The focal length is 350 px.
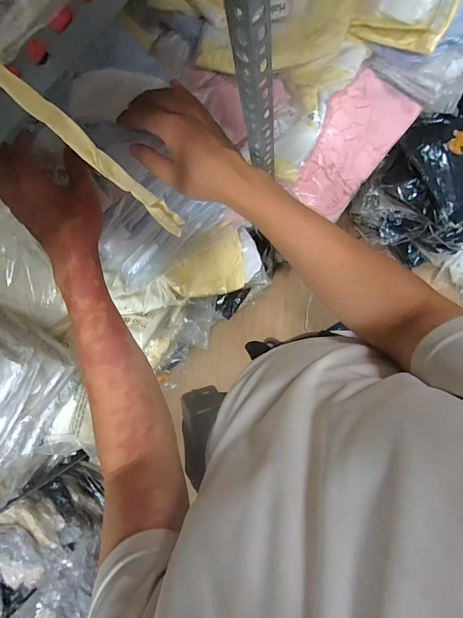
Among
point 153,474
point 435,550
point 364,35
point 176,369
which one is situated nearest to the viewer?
point 435,550

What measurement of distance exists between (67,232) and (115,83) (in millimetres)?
228

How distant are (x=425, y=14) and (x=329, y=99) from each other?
18.1 cm

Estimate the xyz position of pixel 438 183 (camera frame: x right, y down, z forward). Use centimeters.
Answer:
(59.6, -36.1, 99.2)

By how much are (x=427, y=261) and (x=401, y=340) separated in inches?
43.85

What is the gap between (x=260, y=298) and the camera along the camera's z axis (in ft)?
4.613

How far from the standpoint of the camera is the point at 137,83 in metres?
0.452

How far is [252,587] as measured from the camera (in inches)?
7.51

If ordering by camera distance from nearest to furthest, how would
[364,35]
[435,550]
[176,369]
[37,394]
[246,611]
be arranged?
[435,550]
[246,611]
[37,394]
[364,35]
[176,369]

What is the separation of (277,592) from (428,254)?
4.238 ft

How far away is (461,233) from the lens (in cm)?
111.8

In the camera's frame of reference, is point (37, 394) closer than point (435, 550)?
No

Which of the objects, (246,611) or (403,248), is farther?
(403,248)

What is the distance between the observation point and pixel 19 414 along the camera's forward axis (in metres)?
0.540

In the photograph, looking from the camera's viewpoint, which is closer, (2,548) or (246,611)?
(246,611)

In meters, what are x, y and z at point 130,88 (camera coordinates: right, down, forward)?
(-0.132, -0.288, 0.452)

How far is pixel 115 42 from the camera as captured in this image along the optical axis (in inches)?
17.81

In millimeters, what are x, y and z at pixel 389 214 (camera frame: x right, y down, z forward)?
(510, -306, 1114)

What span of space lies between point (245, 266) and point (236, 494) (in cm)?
49.0

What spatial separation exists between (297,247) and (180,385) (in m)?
0.948

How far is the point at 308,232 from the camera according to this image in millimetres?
358

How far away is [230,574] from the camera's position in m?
0.201

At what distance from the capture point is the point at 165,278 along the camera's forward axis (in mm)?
655
